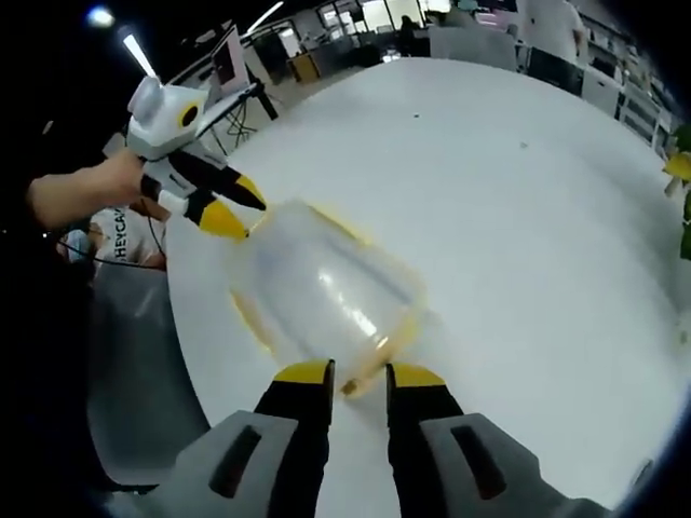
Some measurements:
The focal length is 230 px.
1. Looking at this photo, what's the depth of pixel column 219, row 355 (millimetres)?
245 millimetres
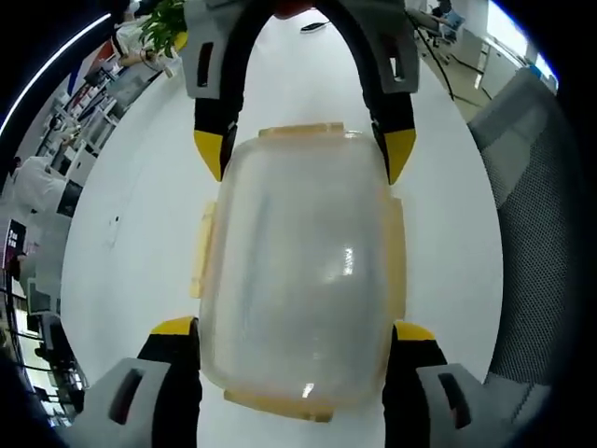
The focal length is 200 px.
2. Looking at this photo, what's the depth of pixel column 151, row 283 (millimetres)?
201 millimetres
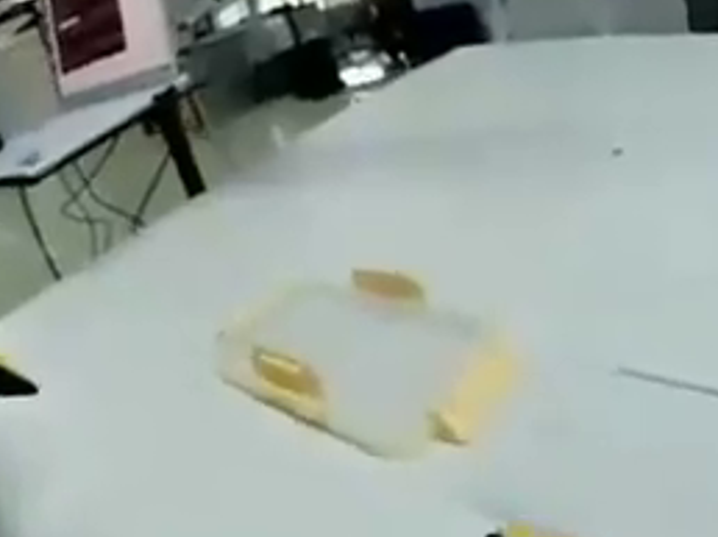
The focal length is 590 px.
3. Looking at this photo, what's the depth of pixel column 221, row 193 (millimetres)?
737 millimetres
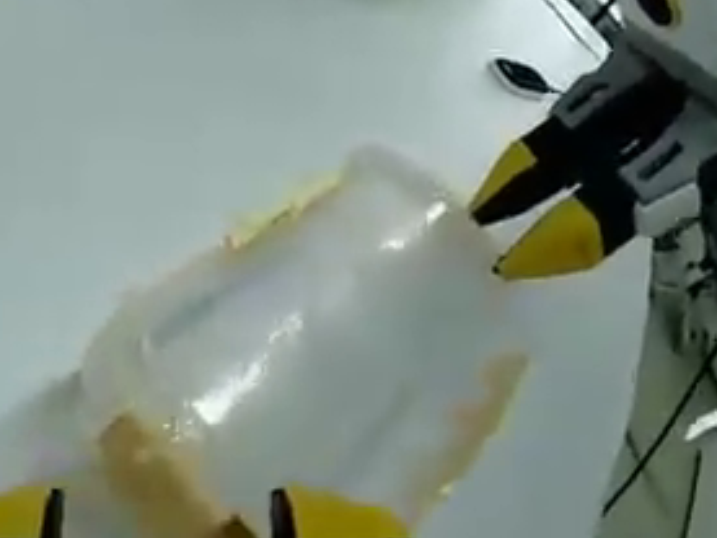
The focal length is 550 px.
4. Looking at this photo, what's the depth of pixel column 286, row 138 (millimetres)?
326 millimetres
